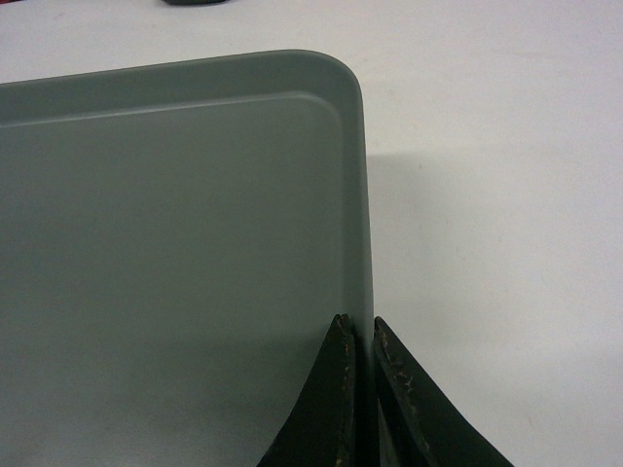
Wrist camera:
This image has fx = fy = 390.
Is the tray at [176, 244] less than 20 centimeters out from the lens?
Yes

How far from the camera would you say the point at [515, 210] is in centimetres?
Approximately 20 centimeters

depth from camera for the point at [142, 131]
(in centimetres)
Approximately 17 centimeters

farther from camera: the point at [306, 61] or the point at [16, 407]?
The point at [306, 61]

What distance separates the point at [451, 276] from the camera in centimetres?
Approximately 18 centimeters

Could you estimate how far the point at [48, 252] is from the camera in centimetres?
Approximately 14 centimeters

